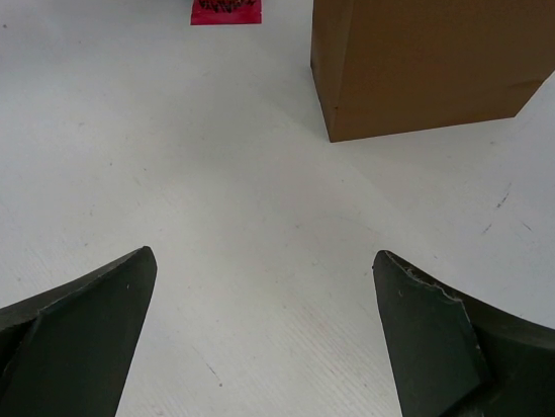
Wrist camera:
1. Would the surface at <1, 164> be more than 750 mm from the camera in this shot? (yes/no)
No.
2. Give me the range from the camera to the surface at <443, 155>. Answer in millimetres. No need to be exact. Tell me briefly.
Roughly 415 mm from the viewpoint.
3. Of the surface at <144, 155> and the surface at <487, 290>, which sits deeper in the scene? Answer in a sentence.
The surface at <144, 155> is deeper.
4. the surface at <487, 367> or the surface at <345, 189> nearer to camera
Answer in a sentence.
The surface at <487, 367> is the nearer one.
5. Can you tell how far the surface at <17, 98> is from the camera in millimetres? No need to be exact. Tell me briefly.
Approximately 457 mm.
6. I need the actual distance from the surface at <144, 155> to the surface at <443, 155>, not the on-screen one. Answer in millimetres. No need to be exact. Tell me briefly.
Roughly 316 mm.
7. Between the surface at <345, 189> and the surface at <17, 98>, what's the distance in millimetres? No need to be exact. Tell me briefly.
approx 389 mm
